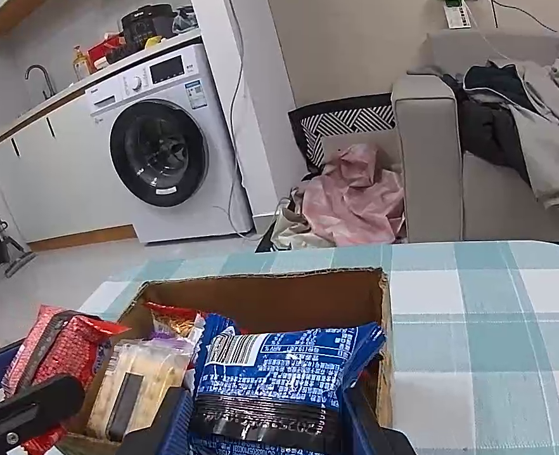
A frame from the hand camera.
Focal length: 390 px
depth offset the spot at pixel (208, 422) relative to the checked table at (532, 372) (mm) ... -160
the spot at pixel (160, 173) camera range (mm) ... 2057
